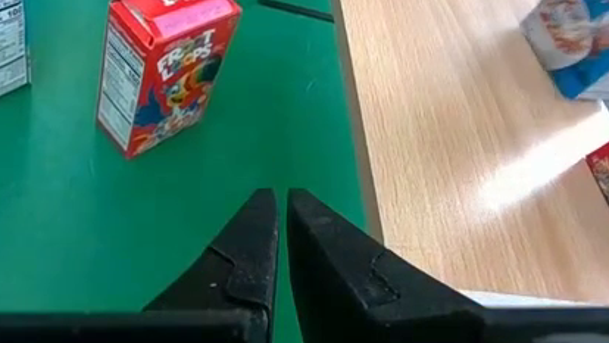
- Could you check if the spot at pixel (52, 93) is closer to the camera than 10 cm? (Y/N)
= N
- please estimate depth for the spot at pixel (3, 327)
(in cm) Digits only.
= 3.2
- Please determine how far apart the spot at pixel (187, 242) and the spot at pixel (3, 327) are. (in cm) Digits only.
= 30.4
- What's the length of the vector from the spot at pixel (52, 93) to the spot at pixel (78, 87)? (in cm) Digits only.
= 2.1
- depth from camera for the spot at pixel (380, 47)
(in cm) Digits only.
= 28.5
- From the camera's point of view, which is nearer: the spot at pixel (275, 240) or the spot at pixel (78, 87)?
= spot at pixel (275, 240)
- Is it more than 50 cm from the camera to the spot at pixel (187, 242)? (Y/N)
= N
